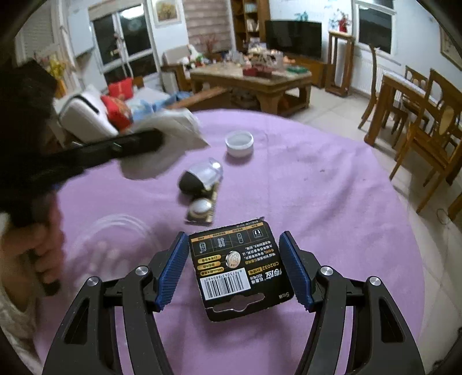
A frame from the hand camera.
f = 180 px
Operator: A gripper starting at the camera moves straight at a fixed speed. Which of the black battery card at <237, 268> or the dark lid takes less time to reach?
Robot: the black battery card
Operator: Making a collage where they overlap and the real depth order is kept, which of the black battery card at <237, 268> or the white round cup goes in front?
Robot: the black battery card
